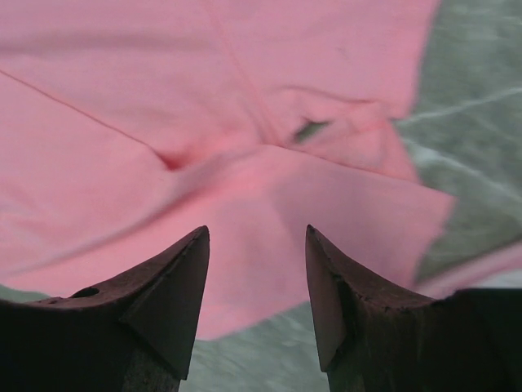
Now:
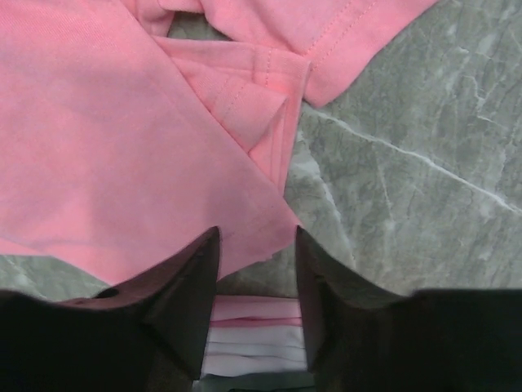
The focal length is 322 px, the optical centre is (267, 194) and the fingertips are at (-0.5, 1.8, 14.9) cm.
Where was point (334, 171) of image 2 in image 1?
[448, 146]
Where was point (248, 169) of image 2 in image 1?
[387, 182]
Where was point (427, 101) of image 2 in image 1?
[482, 57]
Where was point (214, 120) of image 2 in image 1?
[351, 169]
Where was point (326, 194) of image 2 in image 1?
[453, 163]
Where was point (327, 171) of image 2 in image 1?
[442, 149]
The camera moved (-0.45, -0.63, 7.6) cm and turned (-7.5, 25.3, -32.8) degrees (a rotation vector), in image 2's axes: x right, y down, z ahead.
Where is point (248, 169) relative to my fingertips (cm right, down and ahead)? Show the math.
In image 1: (387, 182)
Lens distortion: small
With the camera's turn undone = (387, 182) rotated by (7.5, -25.3, 32.8) degrees = (247, 168)
Disparity in x = 247 - 248 = -1 px, too small to triangulate
Estimated depth ≈ 14.7 cm
Right of the camera = (x - centre x) * depth / focal length = (248 - 267) * 14.7 / 322 = -0.9 cm
Down from the camera = (y - centre y) * depth / focal length = (169 - 194) * 14.7 / 322 = -1.1 cm
From the fingertips = (right, down, depth) - fingertips = (-0.9, -1.1, 14.7) - (-0.5, 1.8, 14.9) = (-0.4, -2.9, -0.2) cm
Between the fingers? no
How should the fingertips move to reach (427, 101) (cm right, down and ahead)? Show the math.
In image 1: (482, 57)
Lens distortion: small
With the camera's turn undone = (482, 57) rotated by (7.5, -25.3, 32.8) degrees = (366, 122)
Disparity in x = 366 - 427 = -61 px
Pixels from centre = 366 - 267 = 99 px
Depth = (focal length * move right - pixels from centre * move ahead) / disparity = (322 * (-0.45) - 99 * 7.6) / (-61) = (-144.9 - 752.4) / (-61) = -897.3 / (-61) = 14.7 cm
Right of the camera = (x - centre x) * depth / focal length = (427 - 267) * 14.7 / 322 = 7.3 cm
Down from the camera = (y - centre y) * depth / focal length = (101 - 194) * 14.7 / 322 = -4.2 cm
From the fingertips = (right, down, depth) - fingertips = (7.3, -4.2, 14.7) - (-0.5, 1.8, 14.9) = (7.8, -6.0, -0.2) cm
Between the fingers? no
